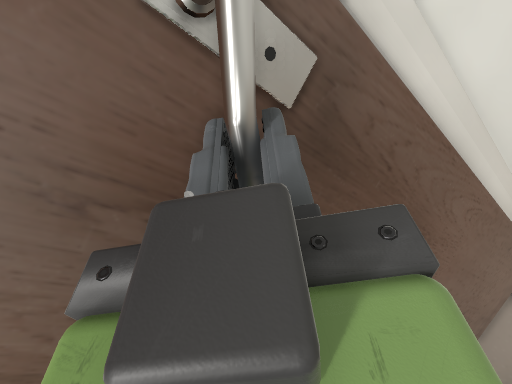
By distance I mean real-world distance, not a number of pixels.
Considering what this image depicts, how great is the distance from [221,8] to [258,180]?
7.4 cm

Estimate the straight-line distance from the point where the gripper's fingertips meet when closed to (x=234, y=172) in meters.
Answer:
0.025

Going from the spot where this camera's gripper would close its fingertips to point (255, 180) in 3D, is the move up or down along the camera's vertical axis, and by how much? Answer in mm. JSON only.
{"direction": "down", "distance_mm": 28}

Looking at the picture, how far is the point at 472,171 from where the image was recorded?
366 millimetres

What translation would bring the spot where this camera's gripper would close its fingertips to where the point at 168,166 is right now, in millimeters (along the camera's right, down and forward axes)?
(-53, 17, 19)

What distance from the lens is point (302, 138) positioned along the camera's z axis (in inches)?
8.44

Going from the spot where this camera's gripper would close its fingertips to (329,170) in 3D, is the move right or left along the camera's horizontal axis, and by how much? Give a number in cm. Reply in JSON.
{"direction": "right", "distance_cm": 7.3}

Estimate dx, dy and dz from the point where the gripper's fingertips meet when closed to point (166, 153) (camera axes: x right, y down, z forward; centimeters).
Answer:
(-5.3, 0.9, 1.5)

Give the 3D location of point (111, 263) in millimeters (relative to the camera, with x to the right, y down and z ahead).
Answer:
(-42, 21, 77)

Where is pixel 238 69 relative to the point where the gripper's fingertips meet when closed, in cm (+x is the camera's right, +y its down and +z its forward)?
(-0.2, -1.6, -4.7)

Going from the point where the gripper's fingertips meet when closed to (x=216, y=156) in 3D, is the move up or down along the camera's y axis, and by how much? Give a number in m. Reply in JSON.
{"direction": "down", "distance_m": 0.018}

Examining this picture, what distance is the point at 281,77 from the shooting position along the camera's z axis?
181 millimetres

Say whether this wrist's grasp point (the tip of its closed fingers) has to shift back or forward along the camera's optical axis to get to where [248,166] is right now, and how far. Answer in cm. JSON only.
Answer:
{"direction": "back", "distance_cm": 2.6}

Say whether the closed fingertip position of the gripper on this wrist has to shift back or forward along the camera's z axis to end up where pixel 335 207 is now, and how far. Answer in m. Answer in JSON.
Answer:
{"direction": "forward", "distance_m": 0.109}

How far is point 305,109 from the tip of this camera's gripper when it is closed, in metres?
0.074

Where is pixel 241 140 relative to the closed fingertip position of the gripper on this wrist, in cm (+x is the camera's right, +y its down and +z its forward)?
(-0.2, 1.0, -3.3)

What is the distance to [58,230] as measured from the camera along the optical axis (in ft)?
0.518

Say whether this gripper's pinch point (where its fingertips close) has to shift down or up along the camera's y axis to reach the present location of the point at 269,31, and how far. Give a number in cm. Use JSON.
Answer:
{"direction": "up", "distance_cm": 6.8}
